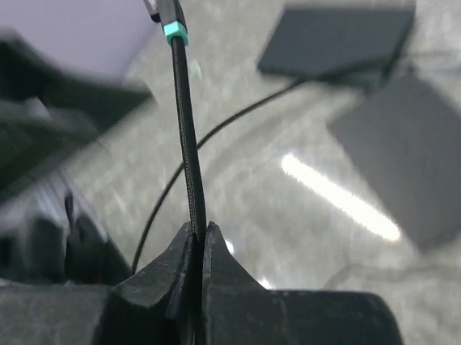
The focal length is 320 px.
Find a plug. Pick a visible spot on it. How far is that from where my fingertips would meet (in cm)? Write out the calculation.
Where the fingertips would meet: at (200, 231), depth ~ 14.9 cm
Plug: at (175, 33), depth ~ 13.4 cm
Ahead = object depth - fingertip depth = 13.4 - 14.9 = -1.5 cm
Right of the fingertips ~ -1.0 cm
Down from the fingertips ~ -8.6 cm
Straight-line distance = sqrt(ahead**2 + right**2 + down**2) = sqrt((-1.5)**2 + (-1.0)**2 + (-8.6)**2) = 8.8 cm
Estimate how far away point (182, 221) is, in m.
0.441
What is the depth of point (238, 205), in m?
0.401
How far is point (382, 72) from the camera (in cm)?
33.1
